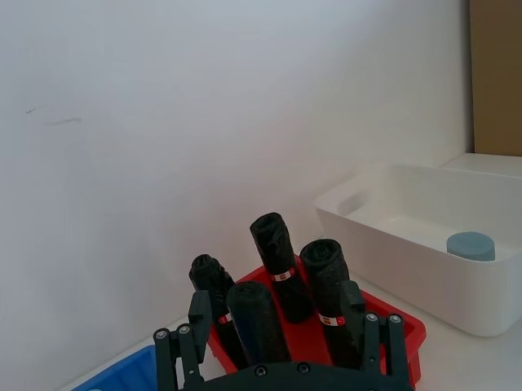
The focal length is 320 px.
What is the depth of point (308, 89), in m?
0.582
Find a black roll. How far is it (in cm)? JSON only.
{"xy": [269, 230], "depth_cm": 39.4}
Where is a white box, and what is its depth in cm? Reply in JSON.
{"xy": [392, 217], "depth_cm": 61.8}
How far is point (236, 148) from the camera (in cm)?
53.7
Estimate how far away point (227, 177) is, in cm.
53.9
